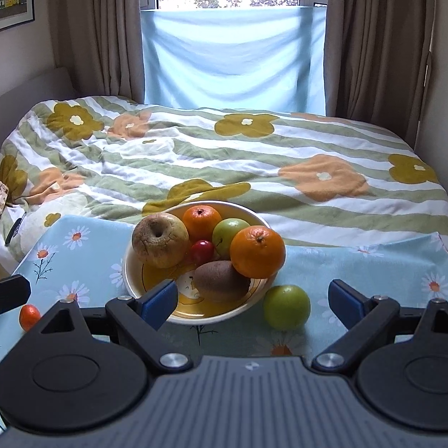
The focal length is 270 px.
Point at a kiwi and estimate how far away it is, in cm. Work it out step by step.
Position in the image: (221, 281)
Opposite edges: (193, 282), (250, 282)
Size in pixels = 250 - 193 = 57 px
Physical size ≈ 6.7 cm
Distance = focal length × physical size / size in pixels = 270 × 6.7 / 57 = 31.7 cm
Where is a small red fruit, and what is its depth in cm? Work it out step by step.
Position in the image: (202, 250)
Opposite edges: (190, 257), (214, 247)
Size in pixels = √((214 - 190)² + (257 - 247)²) = 26 px
Physical size ≈ 3.3 cm
Distance = focal length × physical size / size in pixels = 270 × 3.3 / 26 = 34.3 cm
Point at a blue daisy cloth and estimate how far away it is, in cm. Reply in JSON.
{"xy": [79, 250], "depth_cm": 36.7}
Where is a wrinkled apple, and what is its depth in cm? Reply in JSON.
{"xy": [159, 240], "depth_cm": 30.3}
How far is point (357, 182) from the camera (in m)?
0.80
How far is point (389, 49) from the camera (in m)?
1.02
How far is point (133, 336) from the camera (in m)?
0.07
